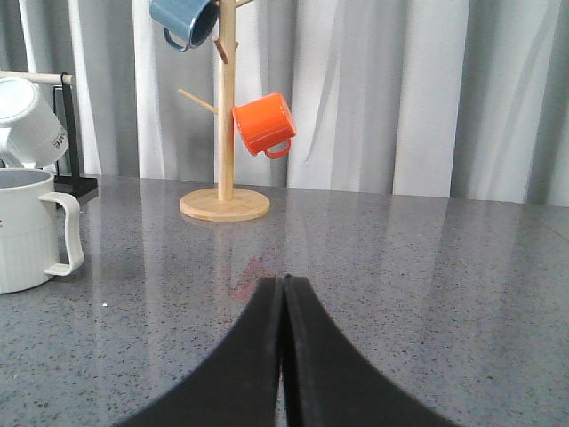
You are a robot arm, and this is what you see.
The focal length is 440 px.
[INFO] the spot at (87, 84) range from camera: 75.5 centimetres
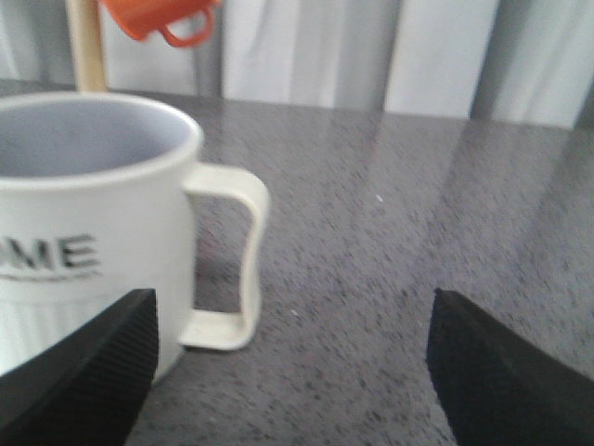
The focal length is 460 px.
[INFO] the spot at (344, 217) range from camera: 30.8 centimetres
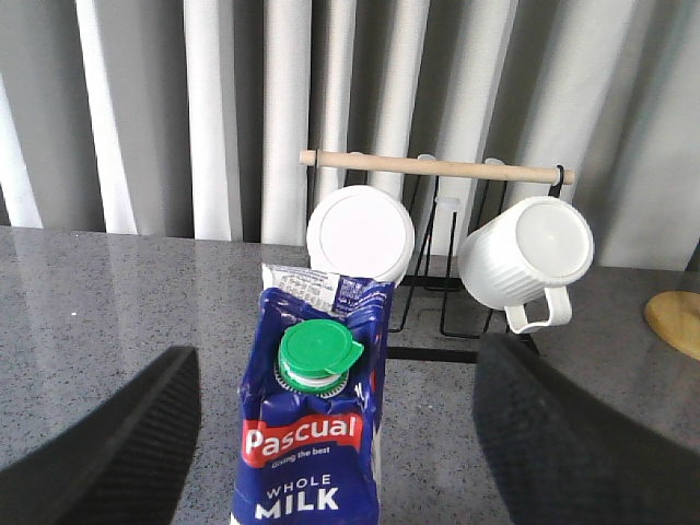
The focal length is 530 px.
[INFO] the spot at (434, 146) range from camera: 61.5 centimetres
